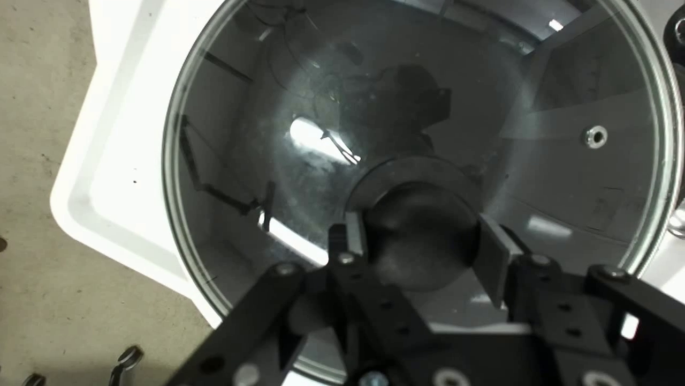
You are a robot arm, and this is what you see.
1. From the camera, how far is the point at (552,78)?
A) 0.205 meters B) 0.420 meters
A
2. Okay, the black knob at (417,251) versus the point at (99,166): which one's closer to the camera?
A) the black knob at (417,251) B) the point at (99,166)
A
3. Depth estimate for the point at (654,336), please.
A) 0.217 meters B) 0.103 meters
B
4. Range to the point at (290,315)?
A) 0.948 meters B) 0.457 meters C) 0.220 meters D) 0.106 meters
D
5. In terms of distance to the camera, which is greater: the point at (361,122) or the point at (486,256)?
A) the point at (486,256) B) the point at (361,122)
B
6. How far would I have to move to get from the point at (99,166) to the point at (361,122) in a straight line?
A) 0.252 meters B) 0.119 meters
A
7. Depth of the point at (77,332) from the viewer?
A) 1.338 meters B) 2.359 meters
A
8. From the point at (486,256), how far is the black knob at (417,251)?
A) 0.054 meters B) 0.114 meters C) 0.026 meters
C
